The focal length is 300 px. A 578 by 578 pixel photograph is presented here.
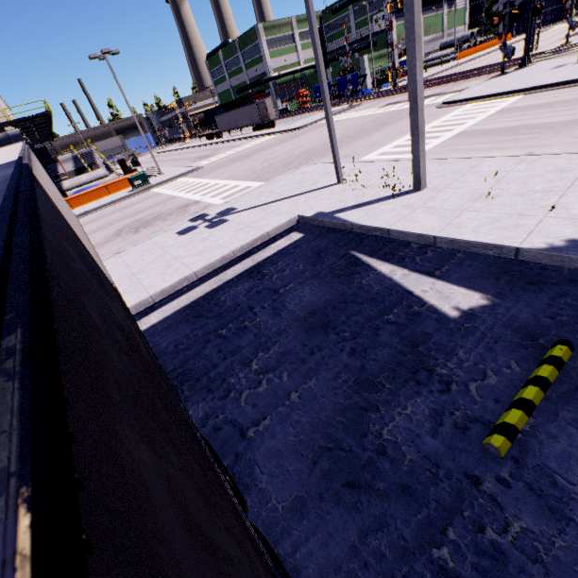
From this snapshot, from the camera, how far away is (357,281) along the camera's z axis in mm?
7024

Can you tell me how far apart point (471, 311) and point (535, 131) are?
976 cm

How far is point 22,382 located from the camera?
575 millimetres

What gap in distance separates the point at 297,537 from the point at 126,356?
10.0ft

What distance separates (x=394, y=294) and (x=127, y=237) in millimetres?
12773

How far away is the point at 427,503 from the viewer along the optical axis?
349 centimetres

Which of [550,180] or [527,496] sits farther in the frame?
[550,180]

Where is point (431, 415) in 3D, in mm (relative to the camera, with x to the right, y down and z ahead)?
(1978, 1755, 4260)

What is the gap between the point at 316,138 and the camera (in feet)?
77.9

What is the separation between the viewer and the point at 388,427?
4255 mm

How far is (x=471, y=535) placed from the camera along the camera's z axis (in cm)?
320

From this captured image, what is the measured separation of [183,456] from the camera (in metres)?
1.75

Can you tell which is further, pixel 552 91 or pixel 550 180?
pixel 552 91

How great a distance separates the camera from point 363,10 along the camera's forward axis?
179ft

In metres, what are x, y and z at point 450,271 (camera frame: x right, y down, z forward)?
(3.48, -0.38, 6.59)

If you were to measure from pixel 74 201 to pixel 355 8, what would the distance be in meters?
61.1

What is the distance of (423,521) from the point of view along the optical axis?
3.37 m

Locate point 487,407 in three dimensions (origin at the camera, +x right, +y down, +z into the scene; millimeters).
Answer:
(2705, 1613, 4174)

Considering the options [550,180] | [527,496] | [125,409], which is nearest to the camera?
[125,409]

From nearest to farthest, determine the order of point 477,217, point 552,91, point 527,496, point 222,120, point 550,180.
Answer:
point 527,496 < point 477,217 < point 550,180 < point 552,91 < point 222,120

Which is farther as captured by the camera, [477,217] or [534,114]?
[534,114]

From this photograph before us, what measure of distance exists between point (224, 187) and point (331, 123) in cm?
922

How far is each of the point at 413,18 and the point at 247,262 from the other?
6.85 m
